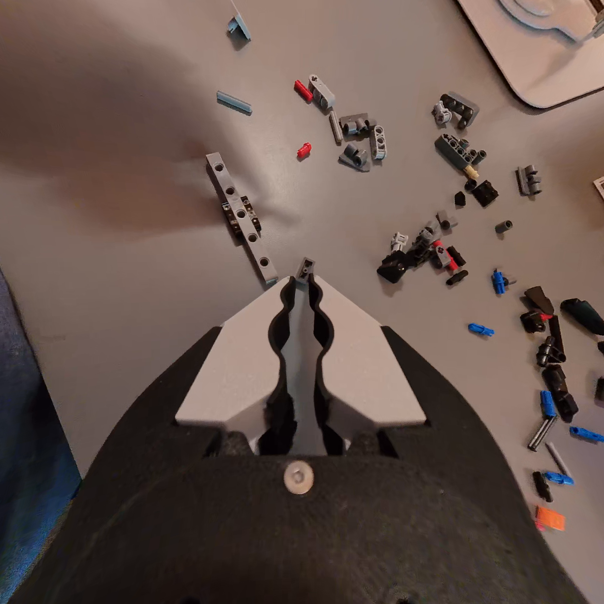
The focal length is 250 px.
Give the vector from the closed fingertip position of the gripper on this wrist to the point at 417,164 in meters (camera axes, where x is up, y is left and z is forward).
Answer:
(0.089, -0.087, 0.040)

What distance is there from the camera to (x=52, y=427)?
0.407ft

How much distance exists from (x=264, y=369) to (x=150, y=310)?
0.309ft

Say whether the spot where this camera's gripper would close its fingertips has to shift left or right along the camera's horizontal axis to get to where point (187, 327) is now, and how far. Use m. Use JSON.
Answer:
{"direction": "left", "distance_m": 0.063}

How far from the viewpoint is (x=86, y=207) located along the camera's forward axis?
0.460 ft

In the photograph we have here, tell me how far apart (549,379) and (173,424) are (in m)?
0.23

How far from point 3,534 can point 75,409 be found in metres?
0.05

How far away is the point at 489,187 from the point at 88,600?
272 millimetres

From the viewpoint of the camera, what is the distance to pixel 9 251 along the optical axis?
129 millimetres

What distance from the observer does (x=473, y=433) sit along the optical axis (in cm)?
6.1

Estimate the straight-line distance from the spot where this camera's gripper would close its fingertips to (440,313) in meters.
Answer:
0.10

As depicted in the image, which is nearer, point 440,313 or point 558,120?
point 440,313

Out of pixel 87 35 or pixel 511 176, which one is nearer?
pixel 87 35

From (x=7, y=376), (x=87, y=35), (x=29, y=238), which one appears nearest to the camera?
(x=7, y=376)

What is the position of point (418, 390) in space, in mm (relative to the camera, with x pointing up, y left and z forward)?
(-25, -33, 72)

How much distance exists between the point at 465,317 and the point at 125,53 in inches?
11.08

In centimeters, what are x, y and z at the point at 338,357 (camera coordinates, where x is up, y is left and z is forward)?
(-1.8, -1.2, 8.2)

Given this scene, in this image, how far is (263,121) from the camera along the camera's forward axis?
0.17 metres

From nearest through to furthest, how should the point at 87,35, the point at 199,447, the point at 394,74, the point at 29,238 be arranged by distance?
the point at 199,447 < the point at 29,238 < the point at 87,35 < the point at 394,74

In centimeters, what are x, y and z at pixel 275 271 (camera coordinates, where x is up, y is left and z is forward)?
(1.8, 1.6, 14.8)

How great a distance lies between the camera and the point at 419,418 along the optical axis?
0.06 meters

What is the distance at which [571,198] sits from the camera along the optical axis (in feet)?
0.72

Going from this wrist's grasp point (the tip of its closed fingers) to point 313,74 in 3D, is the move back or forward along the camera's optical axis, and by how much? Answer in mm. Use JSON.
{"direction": "forward", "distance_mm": 36}

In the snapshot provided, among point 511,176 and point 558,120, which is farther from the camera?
point 558,120

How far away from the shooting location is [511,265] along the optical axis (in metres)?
0.19

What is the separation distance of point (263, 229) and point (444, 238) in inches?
5.16

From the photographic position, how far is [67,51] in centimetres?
15.3
